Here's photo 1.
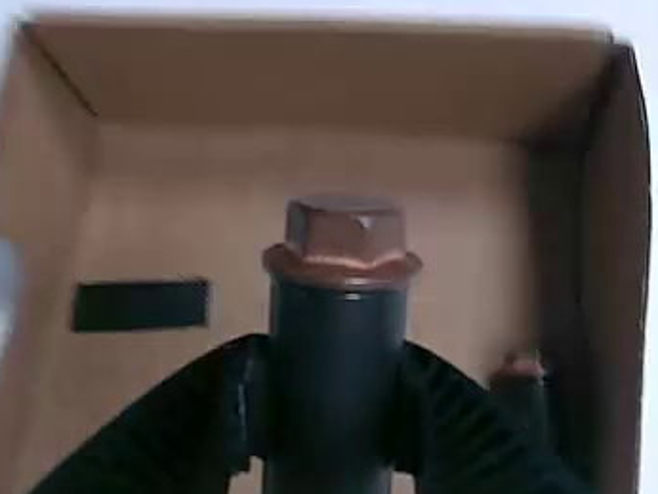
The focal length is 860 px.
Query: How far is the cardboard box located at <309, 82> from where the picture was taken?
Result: About 29.1 centimetres.
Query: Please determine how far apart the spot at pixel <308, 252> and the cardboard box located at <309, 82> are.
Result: About 17.4 centimetres.
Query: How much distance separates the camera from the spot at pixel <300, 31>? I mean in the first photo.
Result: About 26.8 centimetres.
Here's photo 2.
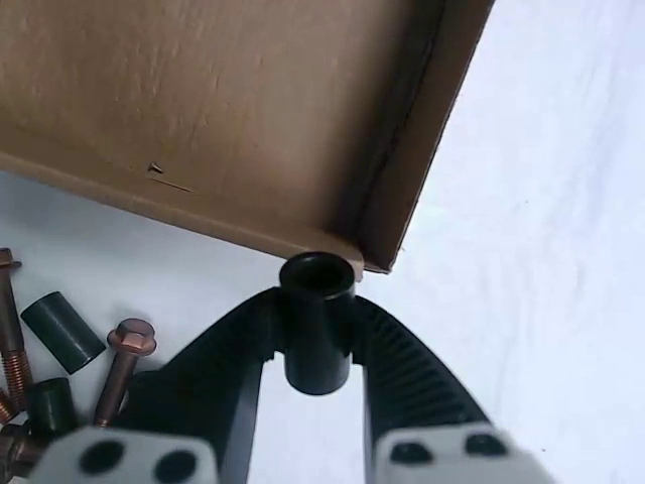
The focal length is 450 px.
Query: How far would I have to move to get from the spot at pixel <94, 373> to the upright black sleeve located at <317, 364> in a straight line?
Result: About 13.0 centimetres.
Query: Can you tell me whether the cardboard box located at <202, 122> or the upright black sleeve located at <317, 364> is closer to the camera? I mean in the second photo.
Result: The upright black sleeve.
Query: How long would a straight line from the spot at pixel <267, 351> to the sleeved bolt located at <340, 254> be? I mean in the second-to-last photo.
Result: About 2.1 centimetres.
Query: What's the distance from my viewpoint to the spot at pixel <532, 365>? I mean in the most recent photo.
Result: About 20.2 centimetres.
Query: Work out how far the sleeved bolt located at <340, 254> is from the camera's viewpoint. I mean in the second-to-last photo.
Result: About 12.5 centimetres.
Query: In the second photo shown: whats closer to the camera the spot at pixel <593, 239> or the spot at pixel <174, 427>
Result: The spot at pixel <174, 427>.
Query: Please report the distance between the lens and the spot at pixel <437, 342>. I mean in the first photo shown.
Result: About 27.9 centimetres.
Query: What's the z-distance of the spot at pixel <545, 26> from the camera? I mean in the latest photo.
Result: About 18.7 centimetres.
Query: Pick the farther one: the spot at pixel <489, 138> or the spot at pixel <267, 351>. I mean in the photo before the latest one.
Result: The spot at pixel <489, 138>.
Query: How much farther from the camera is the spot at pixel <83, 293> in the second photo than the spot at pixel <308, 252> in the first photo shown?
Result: 7.2 centimetres.
